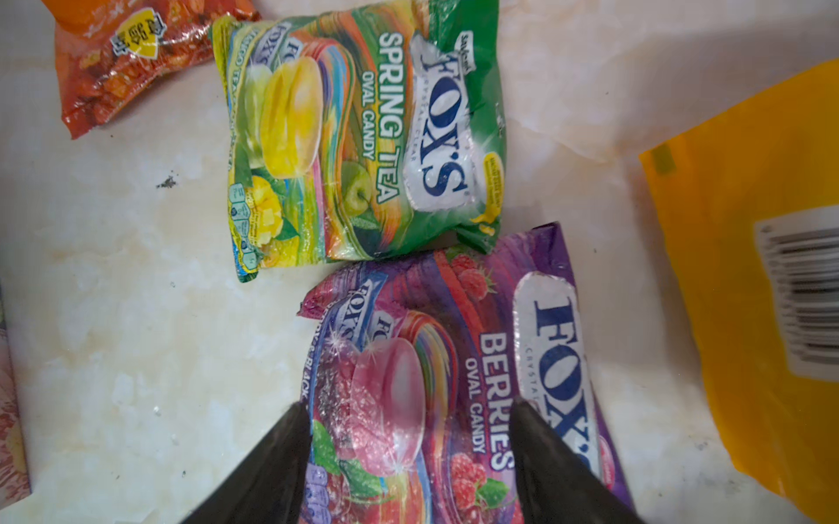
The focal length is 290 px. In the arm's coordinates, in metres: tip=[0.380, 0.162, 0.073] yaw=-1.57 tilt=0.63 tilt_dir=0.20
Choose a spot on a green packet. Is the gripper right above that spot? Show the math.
Green packet: pixel (368, 144)
Where the gripper would land: (412, 391)
Error right in the image ≈ -0.018 m
Error up in the image ≈ 0.098 m
Image right, in the arm's axes = (cos(yaw), sin(yaw)) = (cos(-1.57), sin(-1.57)) = (0.001, -1.000)
Image up, in the arm's axes = (-sin(yaw), cos(yaw)) = (1.000, 0.001)
Move = error right × image right + error up × image up = -0.018 × (0.001, -1.000) + 0.098 × (1.000, 0.001) = (0.098, 0.018) m
New position = tip + move = (0.380, 0.162) + (0.098, 0.018) = (0.478, 0.180) m
Distance to move = √(0.098² + 0.018²) = 0.100 m
Lined up (within 0.02 m)? 0.100 ≥ 0.02, so no
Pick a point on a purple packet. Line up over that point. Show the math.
Purple packet: pixel (450, 330)
Where the gripper would land: (412, 391)
Error right in the image ≈ 0.015 m
Error up in the image ≈ 0.023 m
Image right, in the arm's axes = (cos(yaw), sin(yaw)) = (cos(-1.57), sin(-1.57)) = (0.001, -1.000)
Image up, in the arm's axes = (-sin(yaw), cos(yaw)) = (1.000, 0.001)
Move = error right × image right + error up × image up = 0.015 × (0.001, -1.000) + 0.023 × (1.000, 0.001) = (0.023, -0.015) m
New position = tip + move = (0.380, 0.162) + (0.023, -0.015) = (0.403, 0.147) m
Distance to move = √(0.023² + (-0.015)²) = 0.027 m
Lined up before moving (within 0.02 m)? 0.027 ≥ 0.02, so no
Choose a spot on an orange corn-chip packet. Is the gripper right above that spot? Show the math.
Orange corn-chip packet: pixel (123, 42)
Where the gripper would land: (412, 391)
Error right in the image ≈ -0.164 m
Error up in the image ≈ 0.170 m
Image right, in the arm's axes = (cos(yaw), sin(yaw)) = (cos(-1.57), sin(-1.57)) = (0.001, -1.000)
Image up, in the arm's axes = (-sin(yaw), cos(yaw)) = (1.000, 0.001)
Move = error right × image right + error up × image up = -0.164 × (0.001, -1.000) + 0.170 × (1.000, 0.001) = (0.170, 0.164) m
New position = tip + move = (0.380, 0.162) + (0.170, 0.164) = (0.550, 0.326) m
Distance to move = √(0.170² + 0.164²) = 0.236 m
Lined up (within 0.02 m)? 0.236 ≥ 0.02, so no
